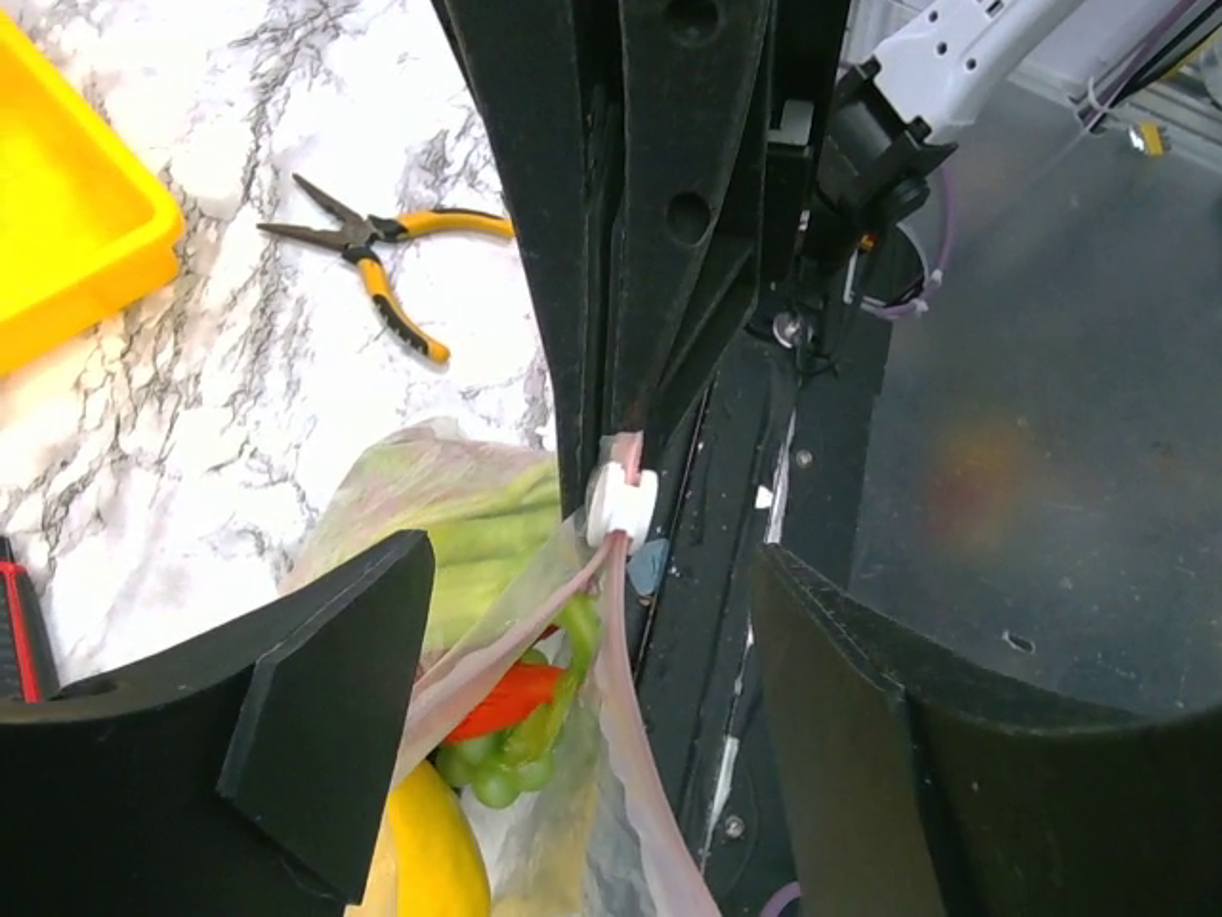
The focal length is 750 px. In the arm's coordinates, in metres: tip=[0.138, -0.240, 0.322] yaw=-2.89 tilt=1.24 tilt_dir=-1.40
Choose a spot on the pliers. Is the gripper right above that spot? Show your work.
Pliers: pixel (358, 230)
Where the gripper would land: (487, 682)
Error right in the image ~ -0.101 m
Error up in the image ~ 0.279 m
Image right, in the arm's axes = (cos(yaw), sin(yaw)) = (cos(-2.89), sin(-2.89)) = (-0.969, -0.249)
Image up, in the arm's axes = (-sin(yaw), cos(yaw)) = (0.249, -0.969)
Move = error right * image right + error up * image up = -0.101 * (-0.969, -0.249) + 0.279 * (0.249, -0.969) = (0.167, -0.245) m
New position = tip + move = (0.138, -0.240) + (0.167, -0.245) = (0.305, -0.485) m
Length of the move = sqrt(0.167**2 + (-0.245)**2) = 0.297 m
Lined up (within 0.02 m)? 0.297 >= 0.02, so no
